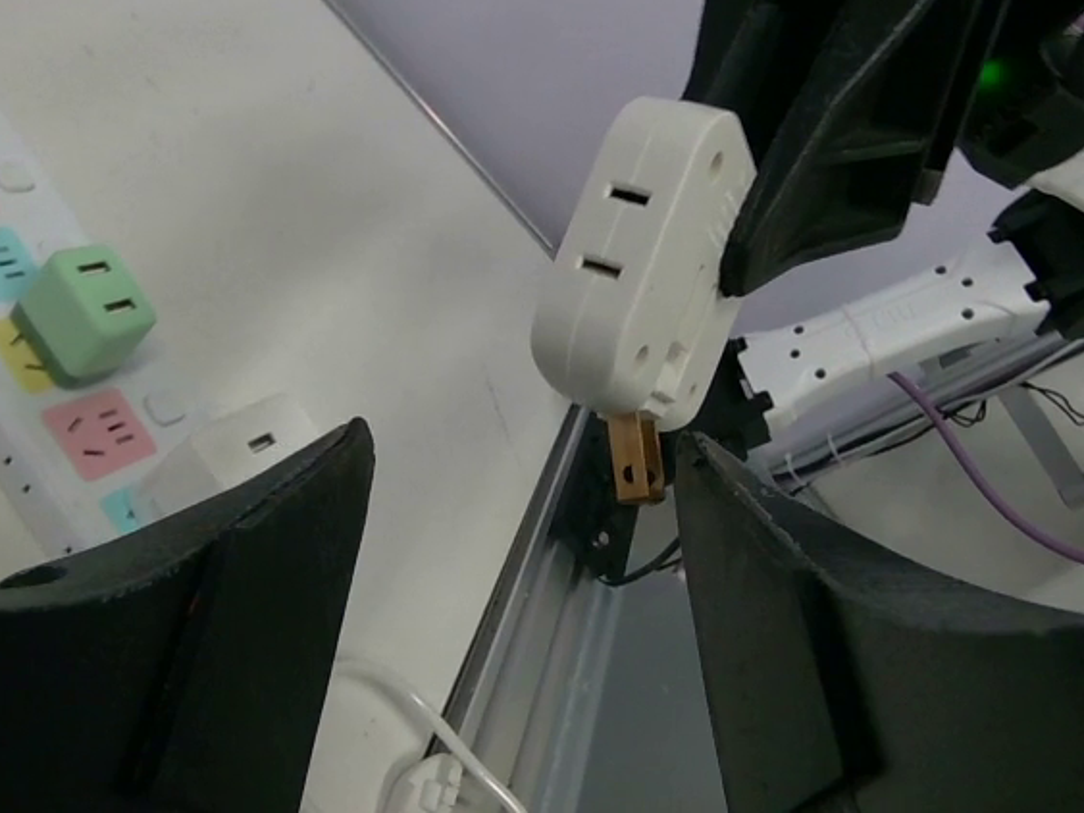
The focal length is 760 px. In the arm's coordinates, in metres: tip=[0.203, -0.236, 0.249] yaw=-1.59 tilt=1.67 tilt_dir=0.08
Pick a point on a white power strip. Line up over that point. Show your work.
White power strip: pixel (37, 432)
Going straight down, the gripper lands at: (519, 445)
Offset right in the picture ≈ -0.069 m
Offset up in the picture ≈ 0.092 m
Picture right, in the arm's axes = (cos(yaw), sin(yaw)) = (cos(-1.59), sin(-1.59)) = (-0.019, -1.000)
Picture up, in the arm's axes = (-sin(yaw), cos(yaw)) = (1.000, -0.019)
Move = offset right × picture right + offset up × picture up = -0.069 × (-0.019, -1.000) + 0.092 × (1.000, -0.019) = (0.093, 0.067) m
Goal = tip + move = (0.203, -0.236) + (0.093, 0.067) = (0.296, -0.169) m
Length of the move = √(0.093² + 0.067²) = 0.115 m
Lined up already (within 0.02 m)? 0.115 ≥ 0.02, so no
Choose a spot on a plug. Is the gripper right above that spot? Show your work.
Plug: pixel (83, 313)
Going straight down, the gripper lands at: (519, 445)
Offset right in the picture ≈ -0.080 m
Offset up in the picture ≈ 0.117 m
Picture right, in the arm's axes = (cos(yaw), sin(yaw)) = (cos(-1.59), sin(-1.59)) = (-0.019, -1.000)
Picture up, in the arm's axes = (-sin(yaw), cos(yaw)) = (1.000, -0.019)
Move = offset right × picture right + offset up × picture up = -0.080 × (-0.019, -1.000) + 0.117 × (1.000, -0.019) = (0.119, 0.078) m
Goal = tip + move = (0.203, -0.236) + (0.119, 0.078) = (0.322, -0.158) m
Length of the move = √(0.119² + 0.078²) = 0.142 m
Lined up (within 0.02 m)? 0.142 ≥ 0.02, so no
